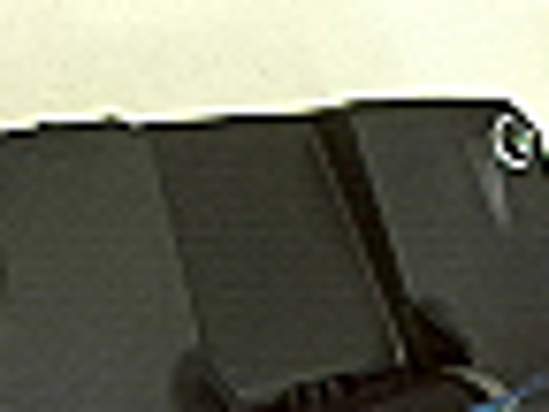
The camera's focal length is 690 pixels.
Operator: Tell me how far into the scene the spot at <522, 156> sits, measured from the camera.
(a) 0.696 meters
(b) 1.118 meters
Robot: (a) 0.696 meters
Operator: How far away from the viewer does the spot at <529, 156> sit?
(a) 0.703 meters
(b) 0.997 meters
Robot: (a) 0.703 meters
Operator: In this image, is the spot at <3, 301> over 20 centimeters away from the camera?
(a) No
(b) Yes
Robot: (b) Yes
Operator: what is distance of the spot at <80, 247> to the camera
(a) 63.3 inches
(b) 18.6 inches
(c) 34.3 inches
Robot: (b) 18.6 inches
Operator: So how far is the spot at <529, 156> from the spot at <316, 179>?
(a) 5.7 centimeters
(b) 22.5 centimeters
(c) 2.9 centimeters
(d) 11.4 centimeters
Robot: (b) 22.5 centimeters
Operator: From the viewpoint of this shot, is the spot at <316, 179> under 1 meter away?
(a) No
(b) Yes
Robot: (b) Yes
